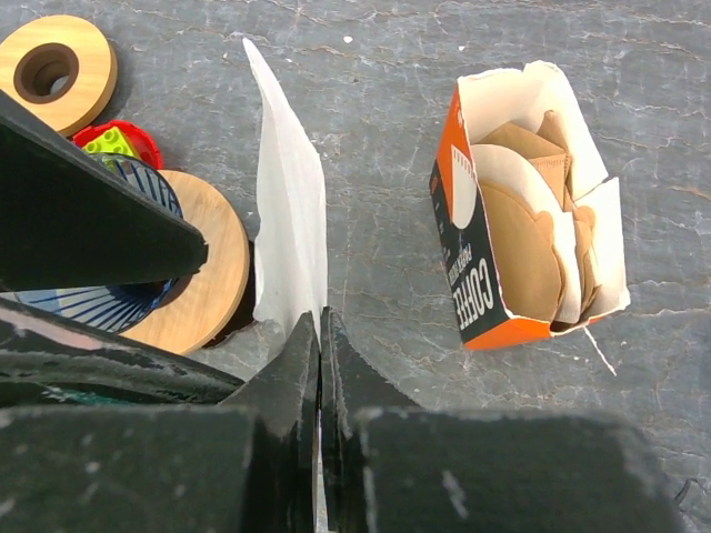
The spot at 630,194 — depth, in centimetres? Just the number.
38
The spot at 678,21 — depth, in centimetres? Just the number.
41
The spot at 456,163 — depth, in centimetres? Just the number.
29
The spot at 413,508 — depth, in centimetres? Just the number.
3
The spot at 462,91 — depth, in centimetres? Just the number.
27
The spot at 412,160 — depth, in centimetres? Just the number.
39
